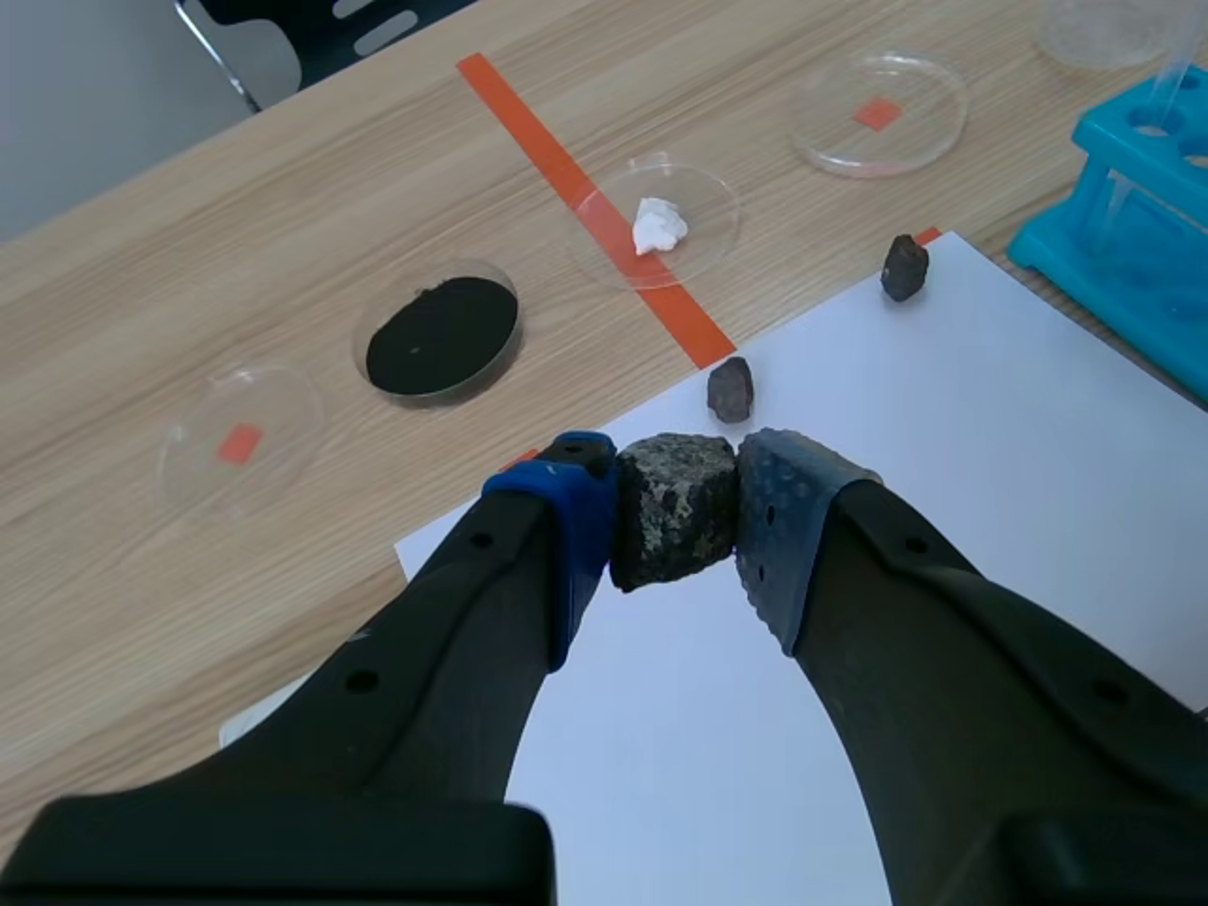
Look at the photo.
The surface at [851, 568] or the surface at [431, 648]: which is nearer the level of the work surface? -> The surface at [851, 568] is lower.
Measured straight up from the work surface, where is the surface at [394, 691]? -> Its height is 202 millimeters.
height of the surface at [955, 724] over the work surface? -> It's 178 millimeters up.
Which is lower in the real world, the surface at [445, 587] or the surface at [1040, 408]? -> It's the surface at [1040, 408].
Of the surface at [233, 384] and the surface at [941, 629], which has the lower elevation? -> The surface at [233, 384] is lower.
